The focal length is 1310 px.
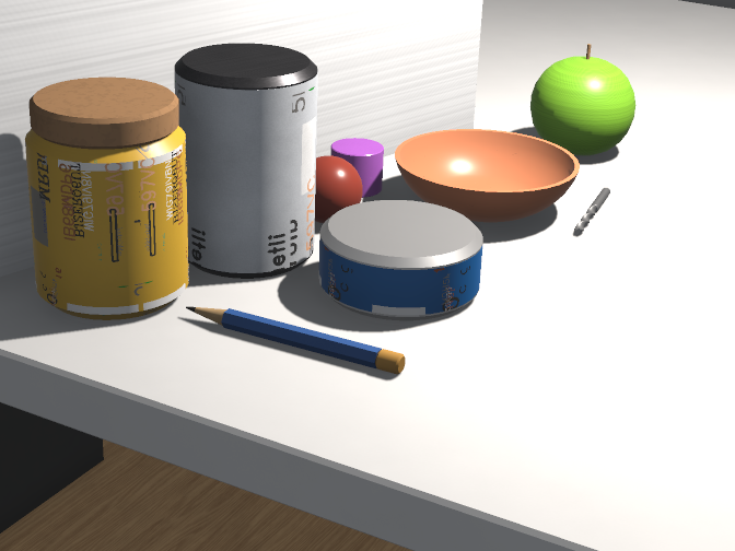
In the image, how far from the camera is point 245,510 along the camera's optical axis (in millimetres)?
1965

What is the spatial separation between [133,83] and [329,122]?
0.20 meters

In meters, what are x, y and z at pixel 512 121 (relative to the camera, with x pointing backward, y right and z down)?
(-0.962, 0.107, -0.113)

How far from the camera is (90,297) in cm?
63.8

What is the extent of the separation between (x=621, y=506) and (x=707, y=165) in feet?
1.41

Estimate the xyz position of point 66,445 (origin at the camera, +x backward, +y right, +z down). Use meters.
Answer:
(-1.980, -0.451, 0.255)

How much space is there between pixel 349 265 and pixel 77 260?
0.13 metres

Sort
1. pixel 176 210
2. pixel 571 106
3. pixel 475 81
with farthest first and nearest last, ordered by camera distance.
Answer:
1. pixel 475 81
2. pixel 571 106
3. pixel 176 210

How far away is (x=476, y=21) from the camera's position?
0.91m

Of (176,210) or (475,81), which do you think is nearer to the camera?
(176,210)

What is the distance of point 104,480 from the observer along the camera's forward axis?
79.67 inches

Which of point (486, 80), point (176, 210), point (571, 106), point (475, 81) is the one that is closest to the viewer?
point (176, 210)

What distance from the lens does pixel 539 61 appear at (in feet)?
3.66

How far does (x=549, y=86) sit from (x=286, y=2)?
199 mm

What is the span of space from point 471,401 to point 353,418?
0.06 meters

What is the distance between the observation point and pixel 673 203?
0.82m

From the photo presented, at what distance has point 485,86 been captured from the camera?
1041 millimetres

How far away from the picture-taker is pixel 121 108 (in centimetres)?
61.9

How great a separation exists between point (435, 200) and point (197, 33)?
0.17 metres

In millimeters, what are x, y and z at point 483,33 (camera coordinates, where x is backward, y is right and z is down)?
(-1197, 107, -222)

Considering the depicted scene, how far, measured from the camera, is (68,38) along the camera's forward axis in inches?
26.48

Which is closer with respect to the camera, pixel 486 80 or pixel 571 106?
pixel 571 106
